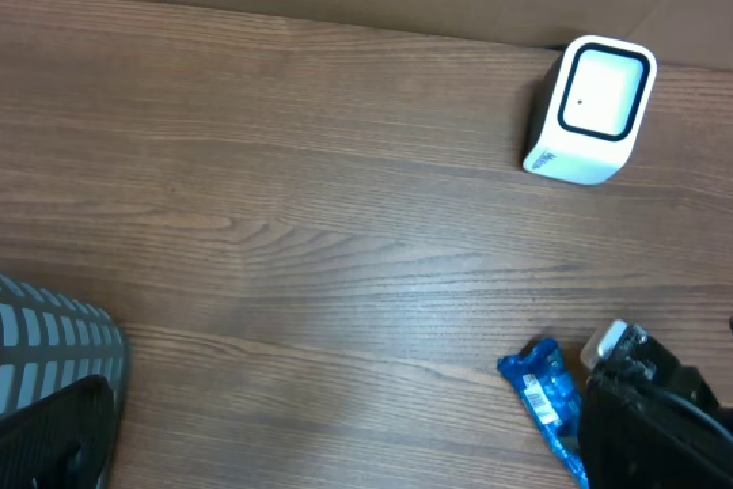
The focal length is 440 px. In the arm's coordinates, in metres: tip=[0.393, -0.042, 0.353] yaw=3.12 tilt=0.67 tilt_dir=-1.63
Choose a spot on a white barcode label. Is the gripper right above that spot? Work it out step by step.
White barcode label: at (539, 405)
Going straight down, the gripper lands at: (327, 355)
Error right in the picture ≈ 0.199 m
Error up in the picture ≈ -0.042 m
Picture right, in the arm's axes = (cos(yaw), sin(yaw)) = (cos(3.12), sin(3.12)) = (-1.000, 0.022)
Picture up, in the arm's axes = (-sin(yaw), cos(yaw)) = (-0.022, -1.000)
Move = error right × picture right + error up × picture up = 0.199 × (-1.000, 0.022) + (-0.042) × (-0.022, -1.000) = (-0.198, 0.046) m
New position = tip + move = (0.393, -0.042) + (-0.198, 0.046) = (0.195, 0.004) m
Distance to move = √((-0.198)² + 0.046²) = 0.203 m
Lined up (within 0.02 m)? 0.203 ≥ 0.02, so no
